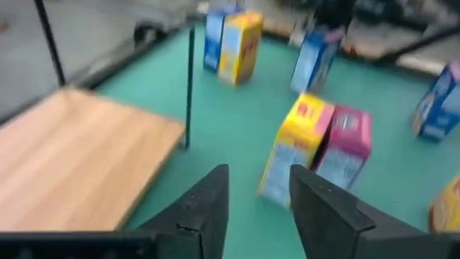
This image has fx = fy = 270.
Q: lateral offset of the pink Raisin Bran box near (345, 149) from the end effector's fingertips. About 9.9 cm right.
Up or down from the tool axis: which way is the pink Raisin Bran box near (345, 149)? It's down in the gripper's frame.
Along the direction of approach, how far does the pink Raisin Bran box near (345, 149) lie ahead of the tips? That'd be 15.0 cm.
